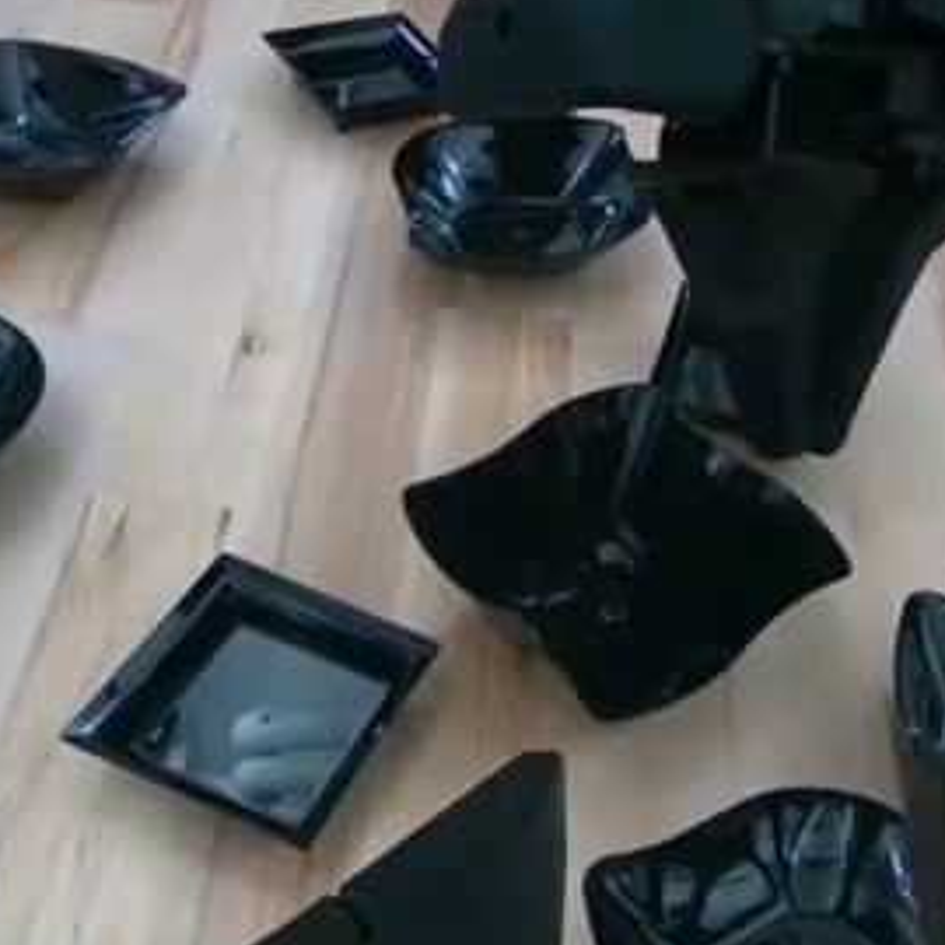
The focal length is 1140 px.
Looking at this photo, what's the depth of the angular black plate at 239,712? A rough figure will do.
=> 27 centimeters or so.
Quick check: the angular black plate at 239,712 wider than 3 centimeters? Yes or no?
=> Yes
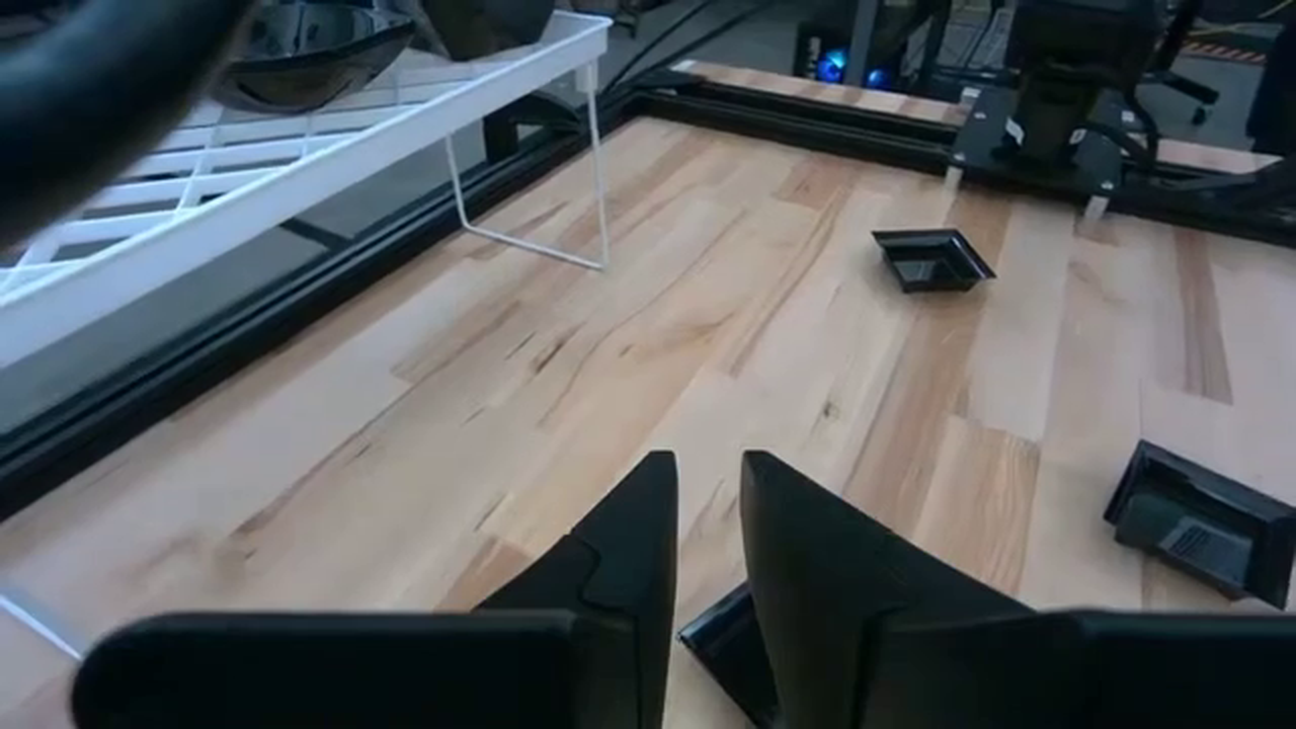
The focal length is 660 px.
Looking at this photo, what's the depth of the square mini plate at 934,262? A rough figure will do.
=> 44 centimeters or so.
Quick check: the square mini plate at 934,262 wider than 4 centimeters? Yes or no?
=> Yes
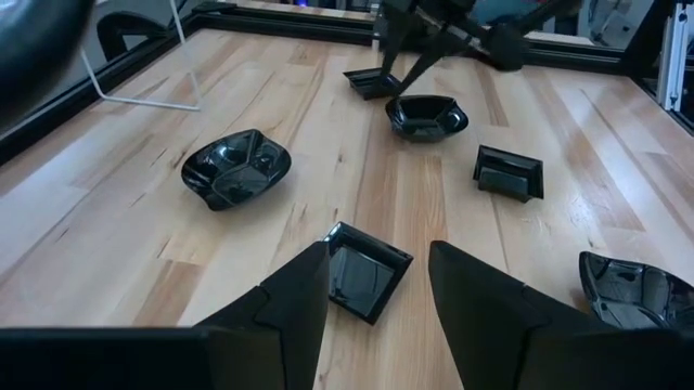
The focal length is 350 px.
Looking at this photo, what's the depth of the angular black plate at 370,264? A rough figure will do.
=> 25 centimeters or so.
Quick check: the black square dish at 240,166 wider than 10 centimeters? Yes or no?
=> No
